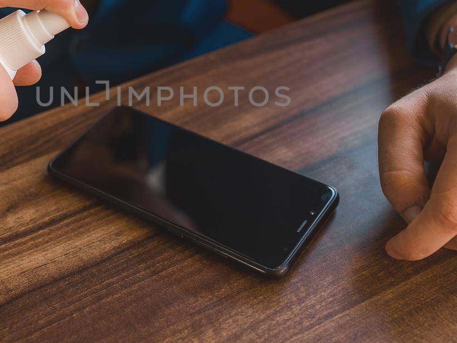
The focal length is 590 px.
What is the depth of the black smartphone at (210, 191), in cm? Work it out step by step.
Edges: (75, 141), (313, 237)
Actual size across the line of sight ≈ 20.0 cm
Size in the image = √((313 − 75)² + (237 − 141)²) = 257 px
Distance = focal length × actual size ÷ size in the image = 590 × 20.0 ÷ 257 = 45.9 cm
